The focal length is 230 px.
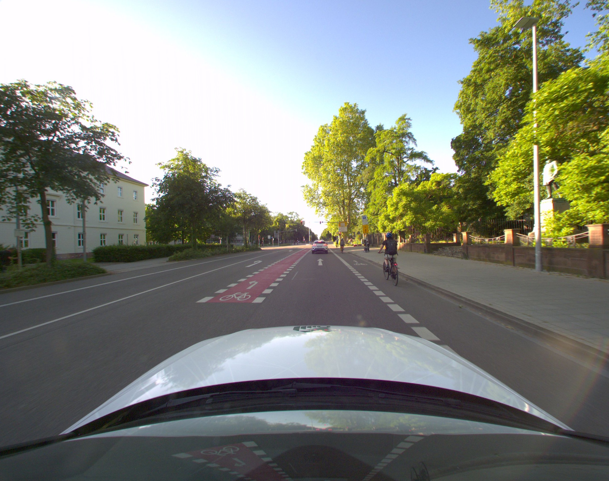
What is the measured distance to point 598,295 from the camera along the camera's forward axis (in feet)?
16.0

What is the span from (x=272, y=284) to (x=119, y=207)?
44153mm

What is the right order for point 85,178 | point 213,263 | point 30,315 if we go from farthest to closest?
point 213,263 > point 85,178 > point 30,315

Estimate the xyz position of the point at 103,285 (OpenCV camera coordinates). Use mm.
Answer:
(-7959, 1793, 8849)

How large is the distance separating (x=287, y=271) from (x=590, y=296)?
9.25 meters

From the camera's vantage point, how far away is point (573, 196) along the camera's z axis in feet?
32.4

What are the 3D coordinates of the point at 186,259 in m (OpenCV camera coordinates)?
(-12.40, 2.00, 23.12)

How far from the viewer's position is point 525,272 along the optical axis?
25.4ft

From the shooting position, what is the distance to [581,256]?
22.8 ft

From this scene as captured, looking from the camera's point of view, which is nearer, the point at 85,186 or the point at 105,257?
the point at 85,186

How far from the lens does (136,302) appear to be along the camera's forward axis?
580cm

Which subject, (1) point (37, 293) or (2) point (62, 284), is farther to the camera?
(2) point (62, 284)

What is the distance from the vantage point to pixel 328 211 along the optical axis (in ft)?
182

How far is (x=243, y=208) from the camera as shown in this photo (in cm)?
3940

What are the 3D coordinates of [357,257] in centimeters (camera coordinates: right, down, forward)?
(388, 147, 1832)

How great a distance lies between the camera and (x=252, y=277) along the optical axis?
30.9 feet

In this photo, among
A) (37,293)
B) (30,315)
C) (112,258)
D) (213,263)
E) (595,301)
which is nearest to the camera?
(595,301)

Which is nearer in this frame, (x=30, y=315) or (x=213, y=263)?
(x=30, y=315)

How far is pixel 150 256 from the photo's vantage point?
83.5ft

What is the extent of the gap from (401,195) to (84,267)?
74.4ft

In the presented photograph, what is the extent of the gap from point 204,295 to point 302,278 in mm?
3701

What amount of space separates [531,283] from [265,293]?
7333 millimetres

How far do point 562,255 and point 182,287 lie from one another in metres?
12.6
